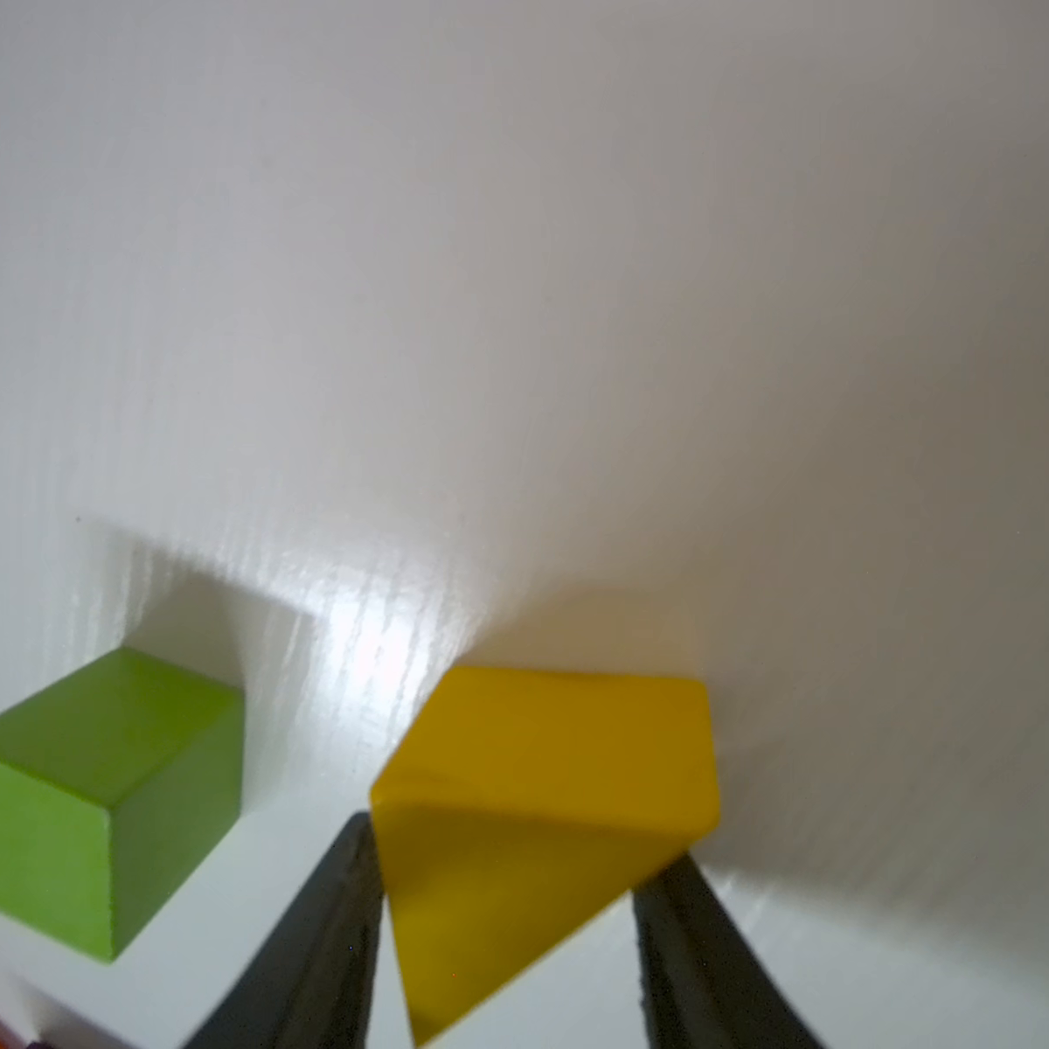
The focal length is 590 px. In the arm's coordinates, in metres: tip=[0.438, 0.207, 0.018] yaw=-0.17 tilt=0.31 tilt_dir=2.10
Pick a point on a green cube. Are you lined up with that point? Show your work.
Green cube: pixel (91, 798)
Where the gripper would land: (499, 849)
Gap right in the picture ≈ -0.062 m
Gap up in the picture ≈ 0.010 m
Picture right, in the arm's axes = (cos(yaw), sin(yaw)) = (cos(-0.17), sin(-0.17)) = (0.986, -0.169)
Picture up, in the arm's axes = (-sin(yaw), cos(yaw)) = (0.169, 0.986)
Move = gap right · picture right + gap up · picture up = -0.062 · (0.986, -0.169) + 0.010 · (0.169, 0.986) = (-0.059, 0.020) m
Target = tip + move = (0.438, 0.207) + (-0.059, 0.020) = (0.379, 0.227) m
Length of the move = √((-0.059)² + 0.020²) = 0.062 m
Lined up (within 0.02 m)? 0.062 ≥ 0.02, so no
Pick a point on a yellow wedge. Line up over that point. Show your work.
Yellow wedge: pixel (553, 754)
Where the gripper would land: (499, 849)
Gap right in the picture ≈ 0.009 m
Gap up in the picture ≈ 0.023 m
Picture right, in the arm's axes = (cos(yaw), sin(yaw)) = (cos(-0.17), sin(-0.17)) = (0.986, -0.169)
Picture up, in the arm's axes = (-sin(yaw), cos(yaw)) = (0.169, 0.986)
Move = gap right · picture right + gap up · picture up = 0.009 · (0.986, -0.169) + 0.023 · (0.169, 0.986) = (0.013, 0.021) m
Target = tip + move = (0.438, 0.207) + (0.013, 0.021) = (0.451, 0.228) m
Length of the move = √(0.013² + 0.021²) = 0.025 m
Already lined up (within 0.02 m)? 0.025 ≥ 0.02, so no
